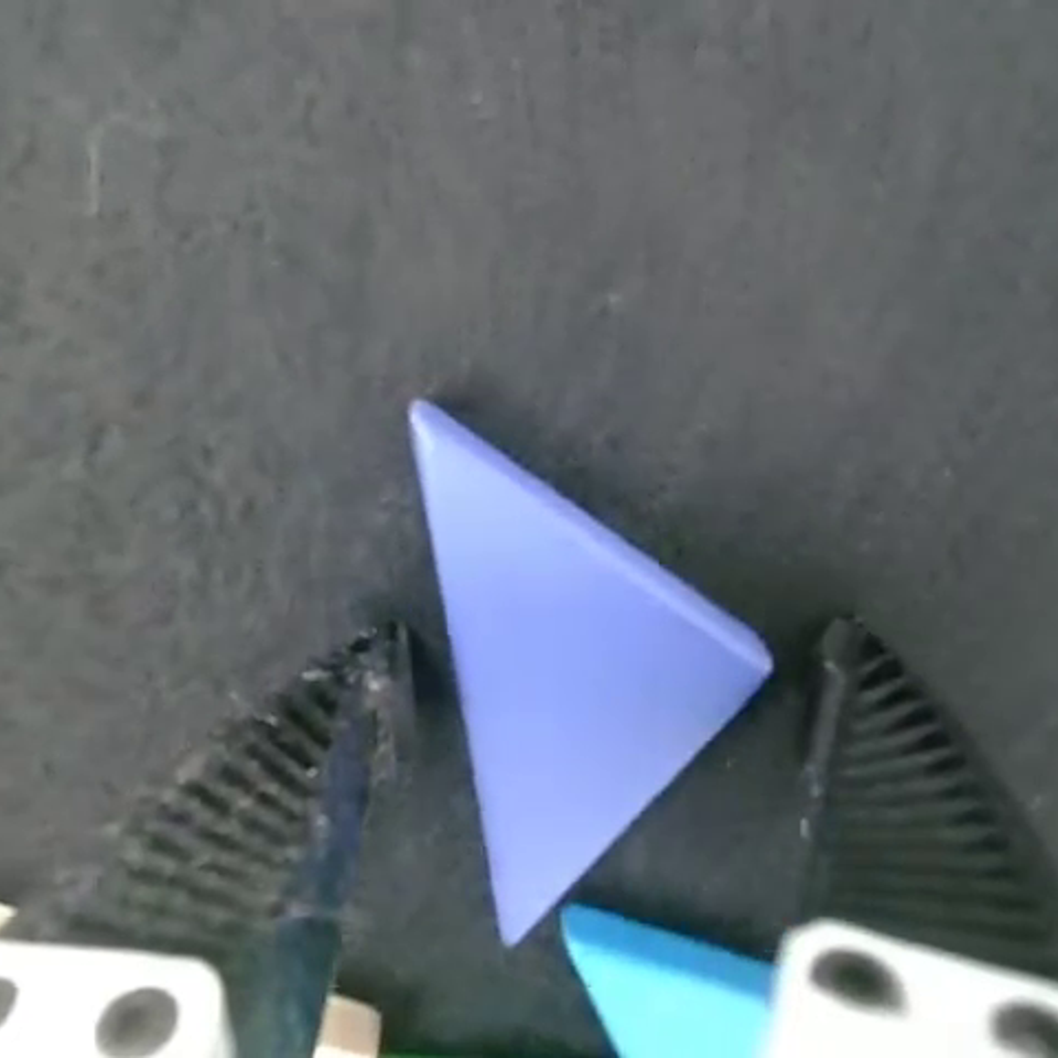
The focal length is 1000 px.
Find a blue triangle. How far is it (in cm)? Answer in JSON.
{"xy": [598, 666], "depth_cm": 11.1}
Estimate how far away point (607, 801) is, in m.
0.12
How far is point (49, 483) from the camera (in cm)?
11.2
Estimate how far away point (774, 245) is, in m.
0.10
